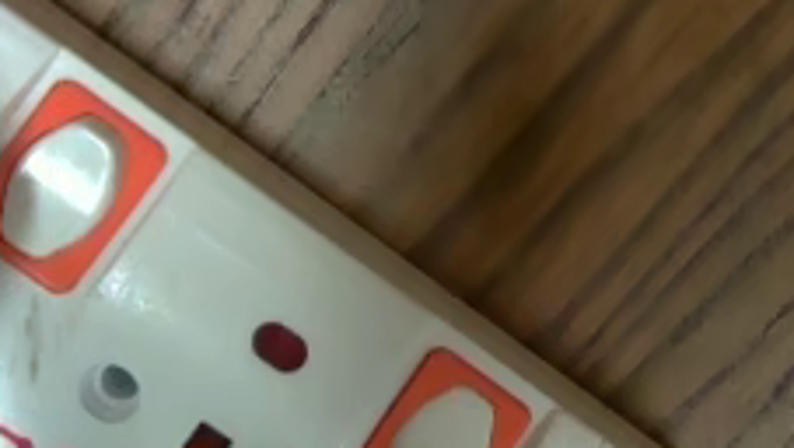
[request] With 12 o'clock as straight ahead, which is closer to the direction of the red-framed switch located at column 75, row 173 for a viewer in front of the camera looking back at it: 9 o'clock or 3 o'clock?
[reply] 3 o'clock
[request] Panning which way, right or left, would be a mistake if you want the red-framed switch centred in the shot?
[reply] right
